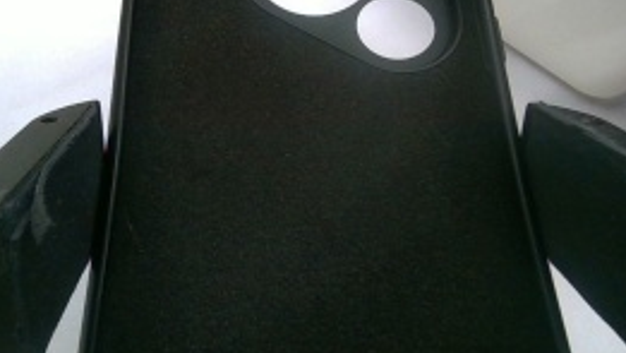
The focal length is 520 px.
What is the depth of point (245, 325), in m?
0.079
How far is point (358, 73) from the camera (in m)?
0.098
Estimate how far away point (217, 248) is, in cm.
8.4
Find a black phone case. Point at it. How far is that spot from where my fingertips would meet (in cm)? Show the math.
Where the fingertips would meet: at (303, 154), depth ≈ 11.2 cm
Black phone case: at (322, 274), depth ≈ 8.2 cm
Ahead = object depth - fingertip depth = 8.2 - 11.2 = -3.0 cm
Right of the fingertips ≈ 0.0 cm
Down from the fingertips ≈ 1.7 cm
Distance = √(ahead² + right² + down²) = √((-3.0)² + 0.0² + 1.7²) = 3.4 cm
